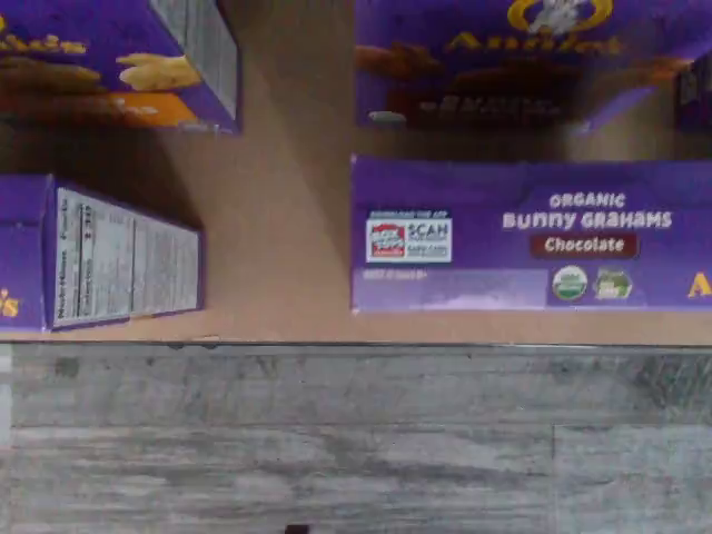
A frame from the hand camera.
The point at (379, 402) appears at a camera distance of 46.5 centimeters.
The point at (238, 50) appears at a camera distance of 38.3 centimeters.
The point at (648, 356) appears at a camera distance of 46.7 centimeters.
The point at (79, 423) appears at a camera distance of 46.2 centimeters.
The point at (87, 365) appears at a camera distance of 46.3 centimeters.
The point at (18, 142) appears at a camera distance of 39.3 centimeters.
